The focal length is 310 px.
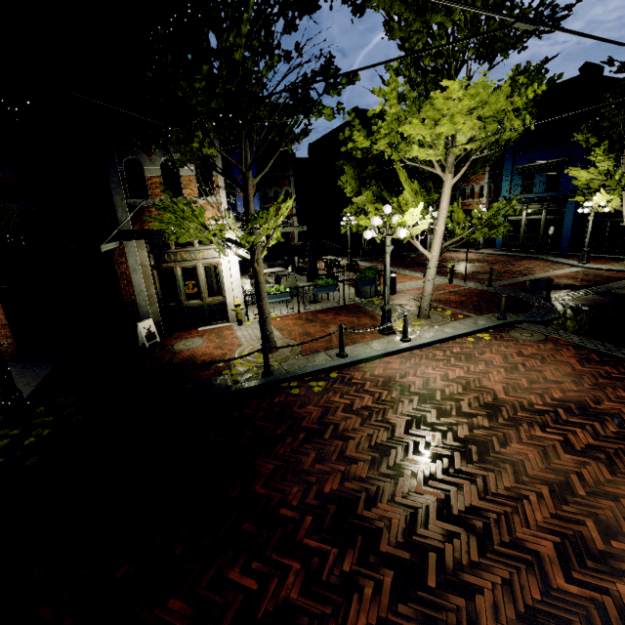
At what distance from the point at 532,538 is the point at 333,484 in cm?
237

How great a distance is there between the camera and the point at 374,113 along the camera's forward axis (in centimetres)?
703

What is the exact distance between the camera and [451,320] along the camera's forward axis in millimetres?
10188

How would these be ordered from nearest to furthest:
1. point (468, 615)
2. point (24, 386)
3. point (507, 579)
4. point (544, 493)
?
point (468, 615) → point (507, 579) → point (544, 493) → point (24, 386)

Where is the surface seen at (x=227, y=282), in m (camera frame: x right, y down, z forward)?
(-3.00, -1.05, 10.97)

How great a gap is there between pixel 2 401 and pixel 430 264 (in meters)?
10.8

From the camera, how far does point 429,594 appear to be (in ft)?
10.2

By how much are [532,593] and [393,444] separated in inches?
90.6

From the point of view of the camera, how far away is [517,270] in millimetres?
18266

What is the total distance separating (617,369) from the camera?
22.8 feet

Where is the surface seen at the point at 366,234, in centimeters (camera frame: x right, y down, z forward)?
(145, -207, 834)

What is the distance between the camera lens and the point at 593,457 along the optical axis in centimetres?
461

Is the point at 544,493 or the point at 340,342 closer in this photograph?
the point at 544,493

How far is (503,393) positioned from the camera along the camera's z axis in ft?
20.8

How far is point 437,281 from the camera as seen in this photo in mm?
15938

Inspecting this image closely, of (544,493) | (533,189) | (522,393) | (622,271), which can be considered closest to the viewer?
(544,493)

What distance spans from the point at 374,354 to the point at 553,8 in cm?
982

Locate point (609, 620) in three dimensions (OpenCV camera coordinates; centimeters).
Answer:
(268, 278, 282)

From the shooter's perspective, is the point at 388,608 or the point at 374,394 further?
the point at 374,394

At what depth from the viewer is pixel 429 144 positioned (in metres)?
7.75

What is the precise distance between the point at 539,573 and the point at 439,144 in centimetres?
826

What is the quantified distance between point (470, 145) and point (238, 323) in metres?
8.57

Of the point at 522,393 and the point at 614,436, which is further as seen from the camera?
the point at 522,393
